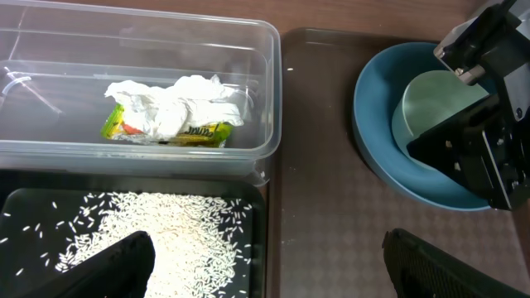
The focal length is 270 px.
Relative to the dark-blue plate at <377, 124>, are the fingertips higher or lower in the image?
Lower

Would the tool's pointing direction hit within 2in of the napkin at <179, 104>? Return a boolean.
False

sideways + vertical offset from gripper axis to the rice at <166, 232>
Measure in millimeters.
101 left; 120 down

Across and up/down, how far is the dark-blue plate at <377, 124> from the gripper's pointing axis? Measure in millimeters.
133 right; 44 down

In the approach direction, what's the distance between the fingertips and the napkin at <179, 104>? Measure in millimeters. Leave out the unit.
185

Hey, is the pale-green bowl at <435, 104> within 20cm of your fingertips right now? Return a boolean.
False

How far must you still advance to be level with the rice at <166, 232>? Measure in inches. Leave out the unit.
5.2

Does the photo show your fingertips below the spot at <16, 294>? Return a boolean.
False

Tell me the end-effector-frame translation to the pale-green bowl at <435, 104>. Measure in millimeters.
203 right; 21 down; 243 forward

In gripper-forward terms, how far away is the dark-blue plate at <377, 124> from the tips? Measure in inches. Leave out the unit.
9.2

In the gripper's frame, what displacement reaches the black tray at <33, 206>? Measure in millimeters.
232 left; 95 down; 141 forward

